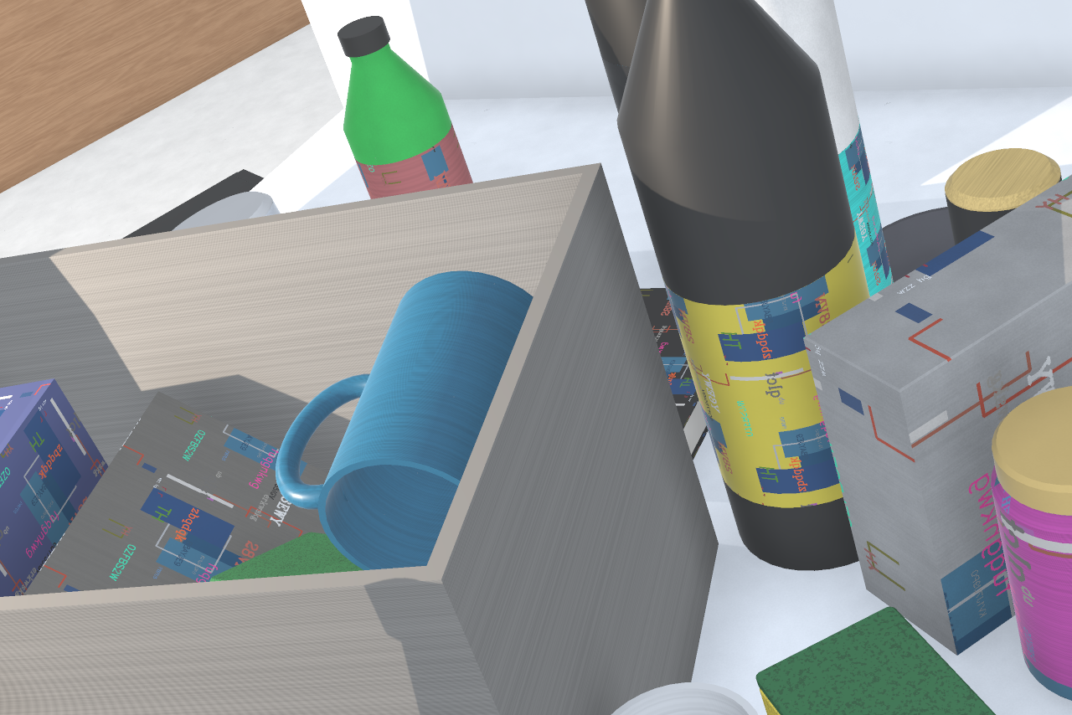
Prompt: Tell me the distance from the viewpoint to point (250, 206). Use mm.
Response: Around 1063 millimeters.

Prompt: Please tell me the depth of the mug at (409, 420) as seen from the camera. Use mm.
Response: Around 634 millimeters.

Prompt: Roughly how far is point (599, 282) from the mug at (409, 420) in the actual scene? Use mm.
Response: Around 109 millimeters.

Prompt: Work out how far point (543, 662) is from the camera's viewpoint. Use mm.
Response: Around 582 millimeters.

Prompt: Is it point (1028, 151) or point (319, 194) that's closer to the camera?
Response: Point (1028, 151).

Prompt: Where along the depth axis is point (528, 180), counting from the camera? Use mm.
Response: Around 719 millimeters.

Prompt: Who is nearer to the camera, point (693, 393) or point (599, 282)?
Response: Point (599, 282).

